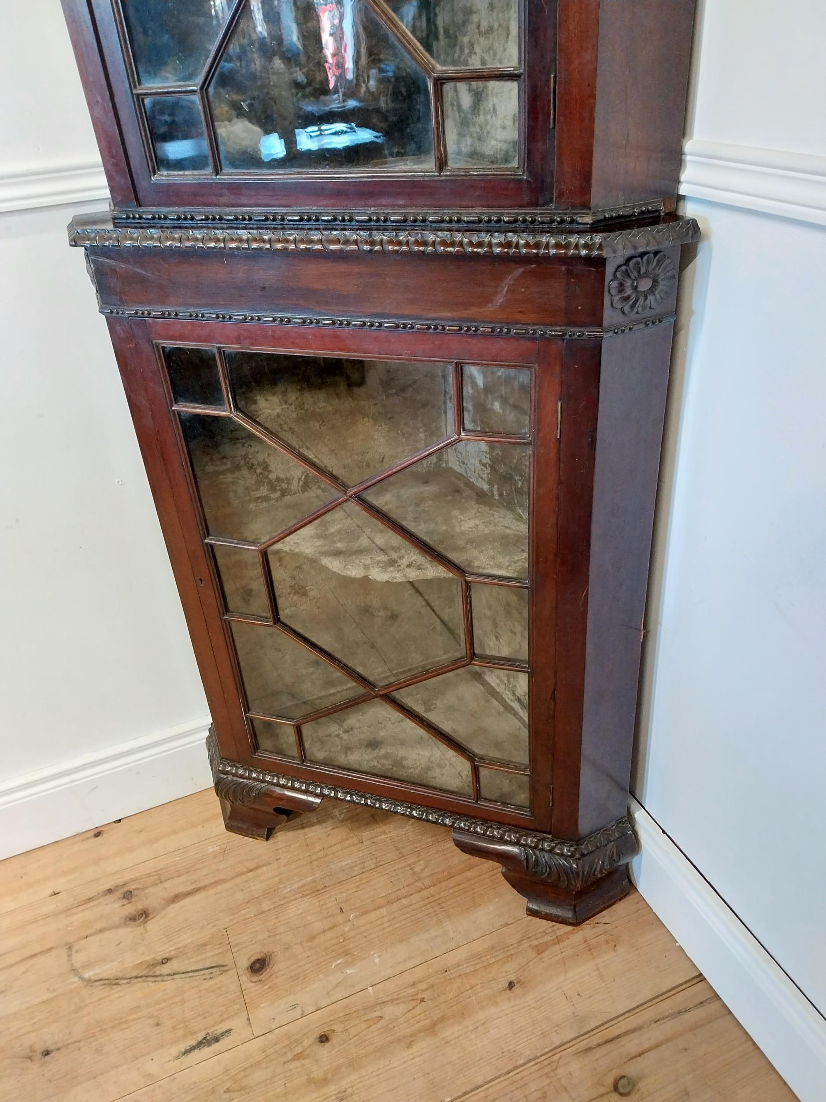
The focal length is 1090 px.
the lower cabinet section @ (415,560) physical width ... 69 centimetres
the carved leaf molding strip @ (395,240) size along longest axis ... 67 centimetres
3D distance between the lower cabinet section @ (415,560) and the cabinet door frame @ (201,564) ... 32 centimetres
the carved bracket foot @ (563,869) maximum length ... 25 centimetres
camera-nearest of the cabinet side panel @ (619,563) and the carved leaf molding strip @ (395,240) ... the carved leaf molding strip
the lower cabinet section @ (415,560) depth value ... 140 centimetres
